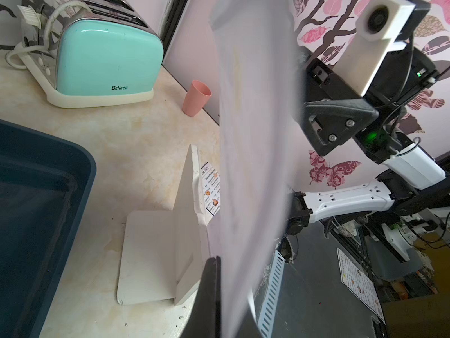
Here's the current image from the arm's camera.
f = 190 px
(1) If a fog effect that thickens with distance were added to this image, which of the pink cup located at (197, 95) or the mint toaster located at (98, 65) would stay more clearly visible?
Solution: the mint toaster
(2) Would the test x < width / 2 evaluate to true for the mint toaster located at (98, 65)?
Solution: yes
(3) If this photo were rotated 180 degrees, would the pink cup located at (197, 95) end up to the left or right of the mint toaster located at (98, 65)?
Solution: left
